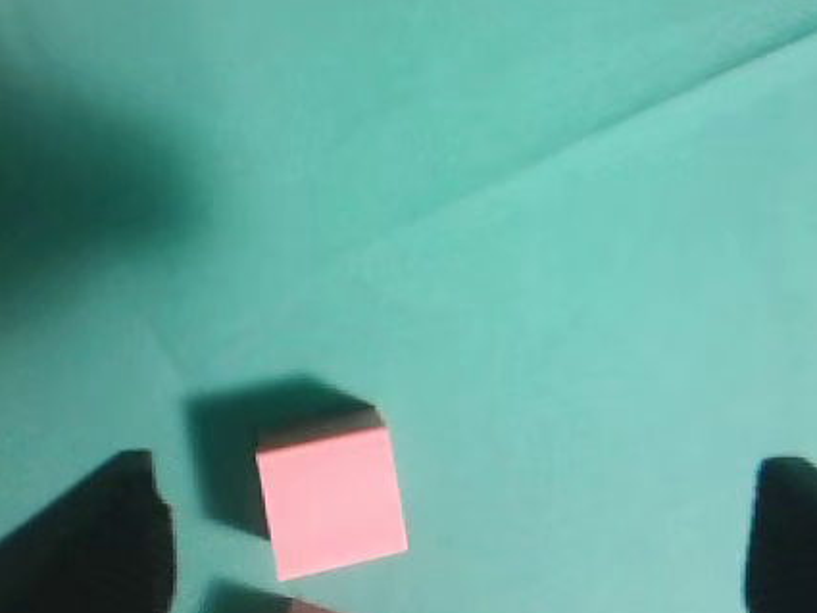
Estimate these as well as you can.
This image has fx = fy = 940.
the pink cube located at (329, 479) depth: 22 centimetres
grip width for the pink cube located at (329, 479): 3 centimetres
